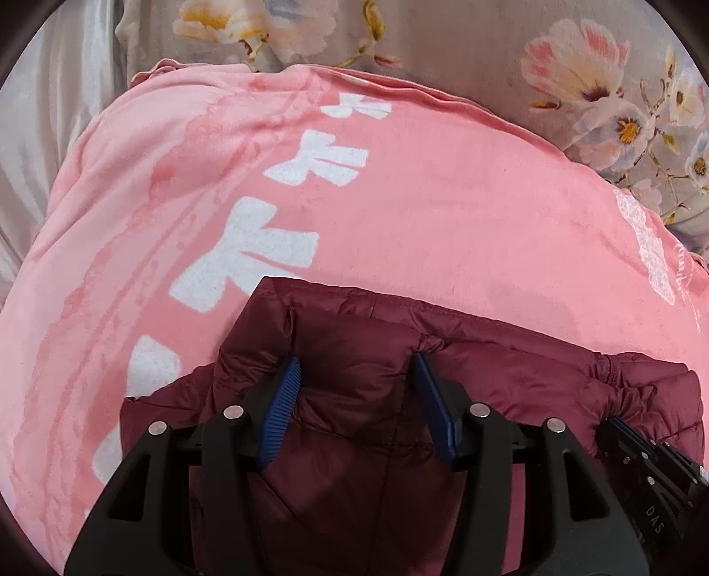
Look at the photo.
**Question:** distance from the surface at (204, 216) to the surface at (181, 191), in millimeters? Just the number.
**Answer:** 61

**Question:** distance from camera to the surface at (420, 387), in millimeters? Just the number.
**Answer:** 100

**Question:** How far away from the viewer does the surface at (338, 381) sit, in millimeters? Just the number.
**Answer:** 117

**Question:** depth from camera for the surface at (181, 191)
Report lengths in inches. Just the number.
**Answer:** 9.1

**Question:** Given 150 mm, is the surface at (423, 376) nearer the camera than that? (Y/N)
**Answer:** Y

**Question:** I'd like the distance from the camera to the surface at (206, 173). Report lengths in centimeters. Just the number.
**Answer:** 24.0

